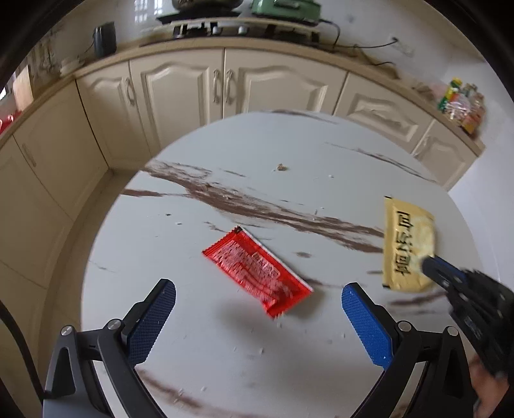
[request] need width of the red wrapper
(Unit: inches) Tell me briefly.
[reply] 1.4 inches wide.
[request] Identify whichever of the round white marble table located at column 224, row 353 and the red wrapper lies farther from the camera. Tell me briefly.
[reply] That's the red wrapper.
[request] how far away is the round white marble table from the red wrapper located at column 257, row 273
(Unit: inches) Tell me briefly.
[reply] It's about 2.5 inches.
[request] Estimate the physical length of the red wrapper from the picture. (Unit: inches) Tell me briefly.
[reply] 3.0 inches, roughly.
